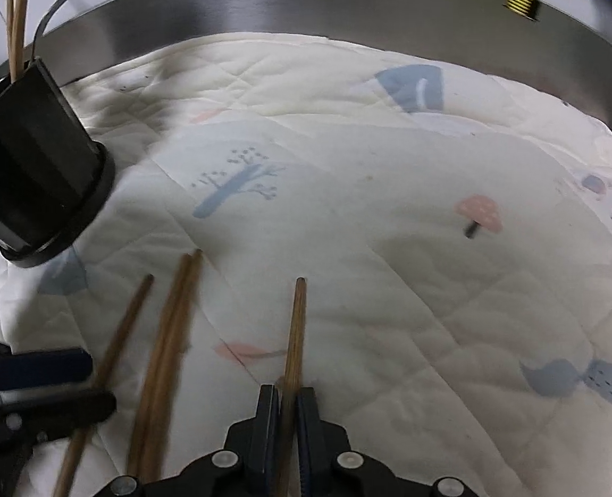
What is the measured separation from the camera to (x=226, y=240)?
163mm

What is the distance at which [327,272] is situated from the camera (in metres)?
0.150

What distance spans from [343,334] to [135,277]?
4.37 inches

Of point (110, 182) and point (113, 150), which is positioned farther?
point (113, 150)

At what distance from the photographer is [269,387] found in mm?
111

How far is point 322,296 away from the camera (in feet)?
0.471

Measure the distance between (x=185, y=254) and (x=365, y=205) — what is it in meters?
0.096

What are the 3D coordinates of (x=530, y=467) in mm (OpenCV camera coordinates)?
(101, 87, 92)

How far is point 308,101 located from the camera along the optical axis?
0.213m

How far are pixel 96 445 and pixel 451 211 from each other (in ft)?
0.705

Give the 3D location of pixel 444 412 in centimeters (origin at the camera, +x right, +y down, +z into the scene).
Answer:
(5.8, 6.4, 11.2)

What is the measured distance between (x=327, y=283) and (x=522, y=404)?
0.107 metres

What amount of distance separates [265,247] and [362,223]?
1.95 inches

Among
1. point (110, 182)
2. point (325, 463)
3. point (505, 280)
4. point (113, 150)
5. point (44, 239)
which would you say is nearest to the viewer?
point (325, 463)

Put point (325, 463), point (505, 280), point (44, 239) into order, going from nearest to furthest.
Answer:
point (325, 463)
point (505, 280)
point (44, 239)

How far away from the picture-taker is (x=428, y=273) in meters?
0.147

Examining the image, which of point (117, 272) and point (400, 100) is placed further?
point (400, 100)

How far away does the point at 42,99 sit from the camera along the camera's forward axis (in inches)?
5.01

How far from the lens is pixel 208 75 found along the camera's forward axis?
220mm

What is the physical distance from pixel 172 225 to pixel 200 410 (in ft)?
0.337

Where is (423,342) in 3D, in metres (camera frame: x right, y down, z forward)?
(0.051, 0.038, 0.130)

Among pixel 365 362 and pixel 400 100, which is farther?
pixel 400 100

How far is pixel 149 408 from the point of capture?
117mm
